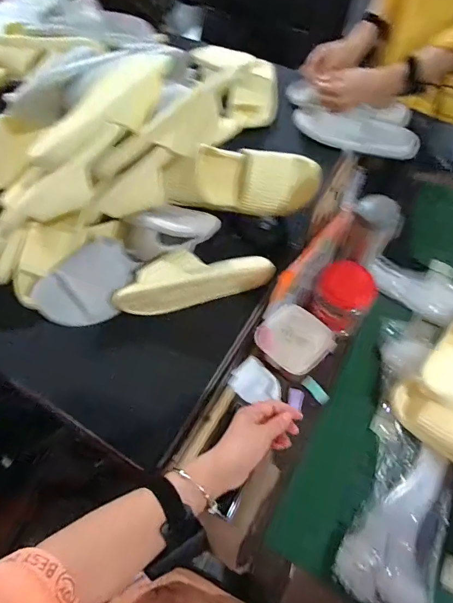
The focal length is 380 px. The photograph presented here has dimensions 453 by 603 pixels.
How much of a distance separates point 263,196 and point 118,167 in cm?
24.8

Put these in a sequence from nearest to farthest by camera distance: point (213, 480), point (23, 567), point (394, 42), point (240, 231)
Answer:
point (23, 567)
point (213, 480)
point (240, 231)
point (394, 42)

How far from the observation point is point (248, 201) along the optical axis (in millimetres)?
662

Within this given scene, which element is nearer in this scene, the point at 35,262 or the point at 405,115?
the point at 35,262

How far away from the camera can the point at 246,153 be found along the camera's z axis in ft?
2.070

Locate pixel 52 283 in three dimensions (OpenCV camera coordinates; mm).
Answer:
(-276, -30, 588)

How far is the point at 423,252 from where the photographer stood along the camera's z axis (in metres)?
0.999

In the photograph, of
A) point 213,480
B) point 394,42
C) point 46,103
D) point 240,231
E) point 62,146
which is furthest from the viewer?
point 394,42

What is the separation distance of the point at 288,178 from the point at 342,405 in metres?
0.436

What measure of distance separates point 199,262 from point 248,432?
257mm

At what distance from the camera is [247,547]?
57.1 cm

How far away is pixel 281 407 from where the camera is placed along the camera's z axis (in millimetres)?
480

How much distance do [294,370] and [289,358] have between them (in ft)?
0.071

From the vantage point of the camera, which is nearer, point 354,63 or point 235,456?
point 235,456

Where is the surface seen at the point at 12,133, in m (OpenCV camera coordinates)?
(-0.389, -0.307, 0.671)

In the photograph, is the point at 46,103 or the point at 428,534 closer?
the point at 428,534

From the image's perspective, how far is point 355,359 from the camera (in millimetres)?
738

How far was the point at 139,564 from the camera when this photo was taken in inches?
13.33

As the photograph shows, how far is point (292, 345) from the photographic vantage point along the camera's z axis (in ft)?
2.140

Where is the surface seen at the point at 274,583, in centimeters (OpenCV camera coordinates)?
(6.8, 40.4, 54.4)

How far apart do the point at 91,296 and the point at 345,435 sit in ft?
1.701

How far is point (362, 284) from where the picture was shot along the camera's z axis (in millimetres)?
649

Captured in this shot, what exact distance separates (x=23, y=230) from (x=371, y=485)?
2.248 feet
